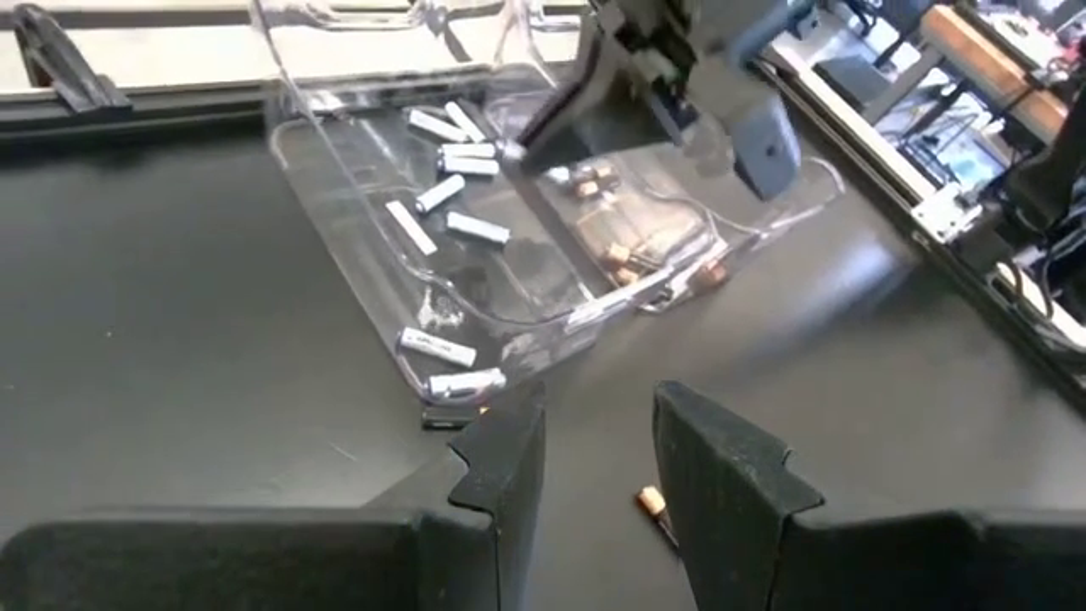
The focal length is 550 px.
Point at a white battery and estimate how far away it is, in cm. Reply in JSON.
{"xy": [413, 340], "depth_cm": 31.0}
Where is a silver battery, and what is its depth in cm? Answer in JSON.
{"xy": [462, 223], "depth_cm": 37.4}
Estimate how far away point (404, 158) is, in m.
0.39
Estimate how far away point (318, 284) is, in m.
0.31
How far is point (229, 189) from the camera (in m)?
0.33
